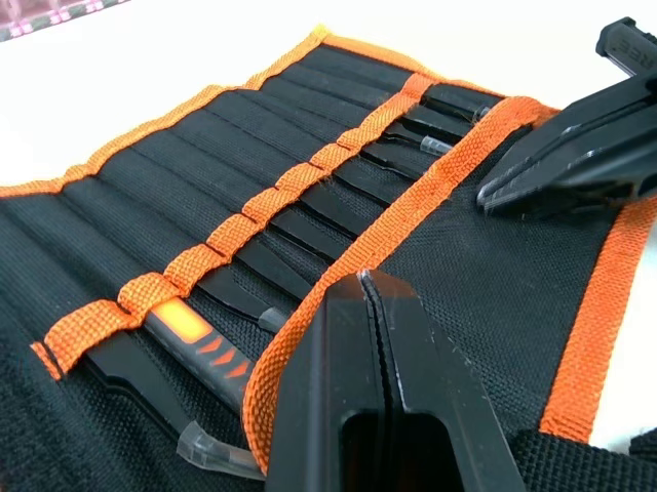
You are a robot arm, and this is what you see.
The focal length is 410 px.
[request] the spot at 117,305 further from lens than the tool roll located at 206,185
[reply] no
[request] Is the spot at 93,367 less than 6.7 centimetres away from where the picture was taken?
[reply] no
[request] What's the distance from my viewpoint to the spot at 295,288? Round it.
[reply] around 11 centimetres
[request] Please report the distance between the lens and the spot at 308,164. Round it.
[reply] around 14 centimetres
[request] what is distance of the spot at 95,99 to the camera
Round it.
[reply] around 18 centimetres
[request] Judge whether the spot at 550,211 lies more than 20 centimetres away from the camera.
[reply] no
